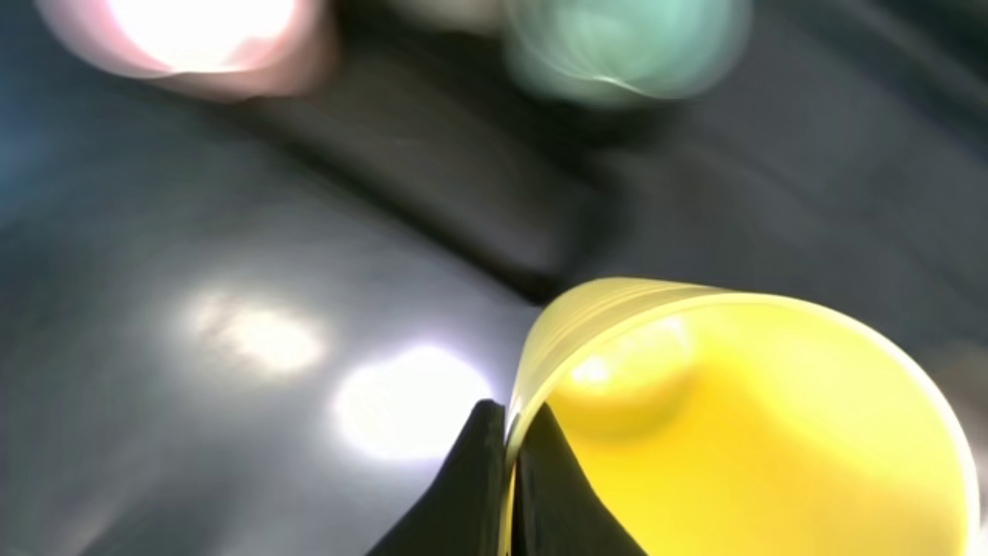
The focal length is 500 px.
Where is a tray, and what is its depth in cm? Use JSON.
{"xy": [462, 184], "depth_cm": 29.6}
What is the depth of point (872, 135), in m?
0.327
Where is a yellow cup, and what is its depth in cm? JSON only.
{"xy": [741, 433], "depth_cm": 14.4}
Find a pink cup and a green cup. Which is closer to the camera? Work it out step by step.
Pink cup: at (184, 31), depth ≈ 19.8 cm
Green cup: at (627, 45), depth ≈ 30.0 cm
Depths: 19.8 < 30.0
Closer: pink cup
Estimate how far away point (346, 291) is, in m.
0.293
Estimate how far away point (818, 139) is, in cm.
32.2
